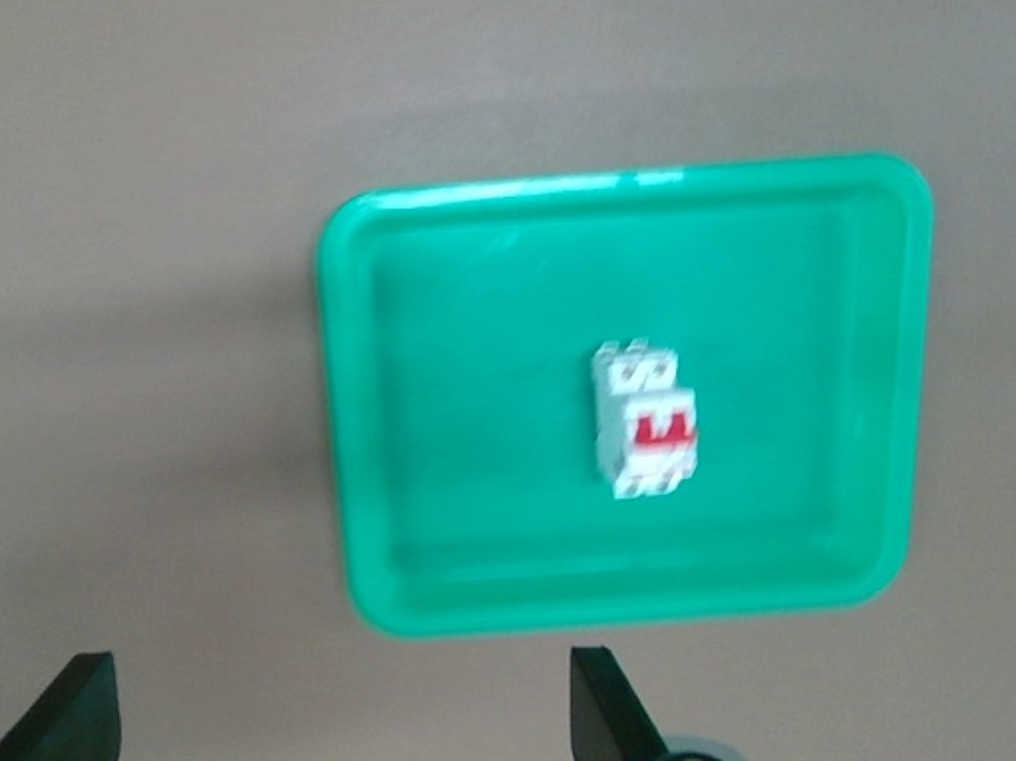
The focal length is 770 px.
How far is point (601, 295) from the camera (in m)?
0.446
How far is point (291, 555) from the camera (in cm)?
48.1
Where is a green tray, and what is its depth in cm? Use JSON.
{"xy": [472, 299], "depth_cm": 44.6}
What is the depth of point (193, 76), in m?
0.418
